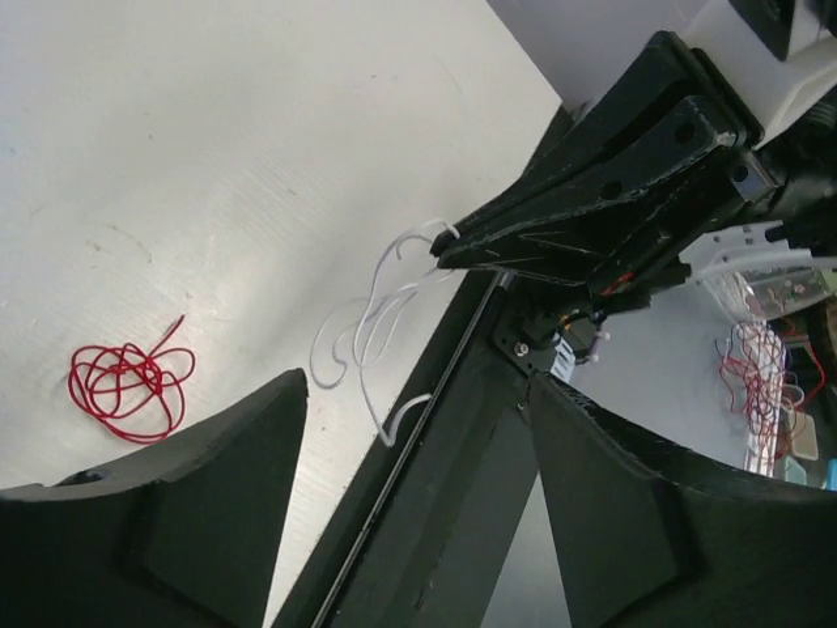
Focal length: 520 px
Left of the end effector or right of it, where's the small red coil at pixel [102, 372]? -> left
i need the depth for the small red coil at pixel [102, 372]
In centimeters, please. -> 30.4 centimeters
